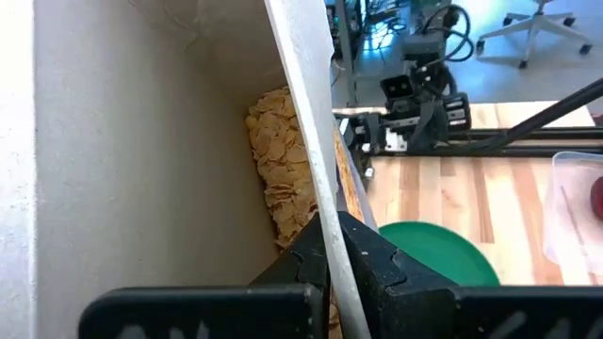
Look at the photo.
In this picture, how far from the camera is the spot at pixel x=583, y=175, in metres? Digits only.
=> 0.591
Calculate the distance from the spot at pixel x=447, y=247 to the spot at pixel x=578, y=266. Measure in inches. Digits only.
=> 7.9
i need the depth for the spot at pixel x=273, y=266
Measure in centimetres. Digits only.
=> 6.6
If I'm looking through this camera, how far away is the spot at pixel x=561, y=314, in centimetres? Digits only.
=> 3.6
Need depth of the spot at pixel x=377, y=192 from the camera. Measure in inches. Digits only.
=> 27.3
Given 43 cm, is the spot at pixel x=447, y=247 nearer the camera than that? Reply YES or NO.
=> NO
